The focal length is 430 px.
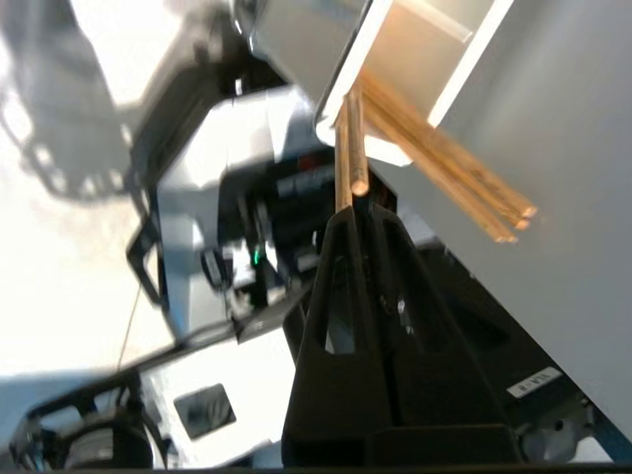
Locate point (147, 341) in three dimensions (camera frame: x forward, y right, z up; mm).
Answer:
(1048, -406, -253)

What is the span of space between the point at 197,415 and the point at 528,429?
0.33 metres

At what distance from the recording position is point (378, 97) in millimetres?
244

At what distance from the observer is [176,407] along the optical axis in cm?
44.9

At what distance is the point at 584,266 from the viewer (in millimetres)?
185

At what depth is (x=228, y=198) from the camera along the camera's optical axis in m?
0.62

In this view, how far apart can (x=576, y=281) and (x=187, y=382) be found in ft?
1.25

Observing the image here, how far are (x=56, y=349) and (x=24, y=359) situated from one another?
65mm

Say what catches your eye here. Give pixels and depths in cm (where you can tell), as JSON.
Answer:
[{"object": "chopsticks", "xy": [449, 174]}, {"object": "caddy", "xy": [436, 39], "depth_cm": 22.3}]

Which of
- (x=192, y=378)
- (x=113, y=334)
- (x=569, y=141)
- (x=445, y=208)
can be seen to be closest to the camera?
(x=569, y=141)

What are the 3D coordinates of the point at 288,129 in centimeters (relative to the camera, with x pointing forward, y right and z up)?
(58.2, -3.5, 14.4)

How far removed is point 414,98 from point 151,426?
1.321 feet

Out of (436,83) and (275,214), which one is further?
(275,214)

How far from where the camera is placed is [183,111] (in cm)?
60.1

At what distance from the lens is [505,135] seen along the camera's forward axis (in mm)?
215

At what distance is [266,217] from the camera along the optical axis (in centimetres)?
69.2

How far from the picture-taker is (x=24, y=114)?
0.68 m

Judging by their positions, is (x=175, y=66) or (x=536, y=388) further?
(x=175, y=66)
